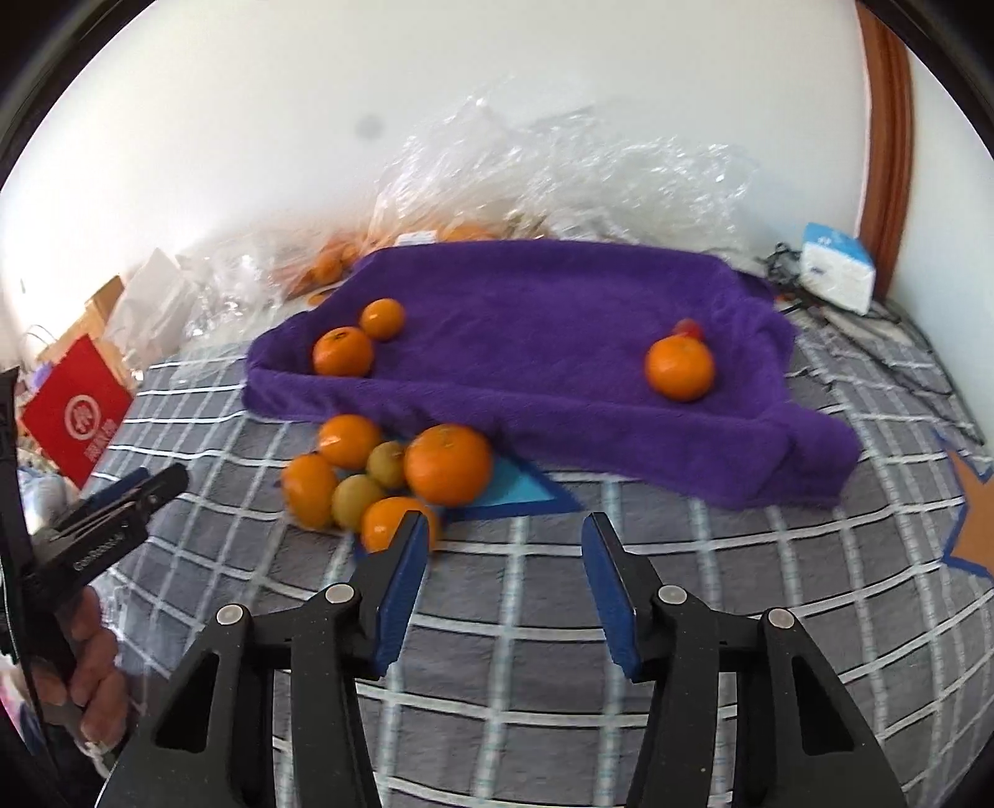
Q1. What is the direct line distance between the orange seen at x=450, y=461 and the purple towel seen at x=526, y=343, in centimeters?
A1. 12.0 cm.

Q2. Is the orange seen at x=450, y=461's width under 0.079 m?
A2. Yes.

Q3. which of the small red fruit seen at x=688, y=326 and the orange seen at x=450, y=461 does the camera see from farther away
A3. The small red fruit.

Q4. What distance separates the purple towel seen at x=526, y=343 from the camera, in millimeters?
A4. 258 mm.

